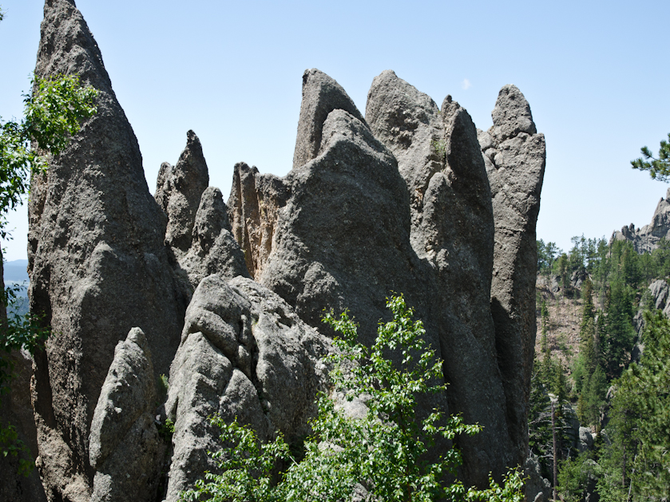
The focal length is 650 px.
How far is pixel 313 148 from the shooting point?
1762 cm

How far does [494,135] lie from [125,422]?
1588 centimetres

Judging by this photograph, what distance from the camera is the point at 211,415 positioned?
33.3 feet

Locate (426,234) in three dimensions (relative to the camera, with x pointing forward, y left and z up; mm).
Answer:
(17273, -2443, 447)

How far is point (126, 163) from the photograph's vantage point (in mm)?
14170

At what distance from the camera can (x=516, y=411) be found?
57.3ft

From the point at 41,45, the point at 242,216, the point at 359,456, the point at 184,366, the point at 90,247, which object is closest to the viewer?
the point at 359,456

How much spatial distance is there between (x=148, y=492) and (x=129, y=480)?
457mm

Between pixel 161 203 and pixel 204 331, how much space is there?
27.9 feet

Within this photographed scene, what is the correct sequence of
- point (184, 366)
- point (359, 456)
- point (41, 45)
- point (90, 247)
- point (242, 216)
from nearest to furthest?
point (359, 456), point (184, 366), point (90, 247), point (41, 45), point (242, 216)

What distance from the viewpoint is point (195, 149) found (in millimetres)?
18190

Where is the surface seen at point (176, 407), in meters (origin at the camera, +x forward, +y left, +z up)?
(10.64, 2.58, -2.54)

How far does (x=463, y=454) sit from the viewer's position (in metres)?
15.1

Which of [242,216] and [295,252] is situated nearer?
[295,252]

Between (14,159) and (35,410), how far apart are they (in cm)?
652

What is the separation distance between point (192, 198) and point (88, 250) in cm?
490

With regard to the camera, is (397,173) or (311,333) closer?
(311,333)

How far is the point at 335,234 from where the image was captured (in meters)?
14.7

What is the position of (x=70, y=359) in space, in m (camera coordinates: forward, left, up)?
(12.89, 5.19, -2.13)

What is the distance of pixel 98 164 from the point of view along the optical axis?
45.6 ft

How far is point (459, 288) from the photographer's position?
16776 mm

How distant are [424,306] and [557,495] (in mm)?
48145

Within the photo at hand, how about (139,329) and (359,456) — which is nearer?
(359,456)
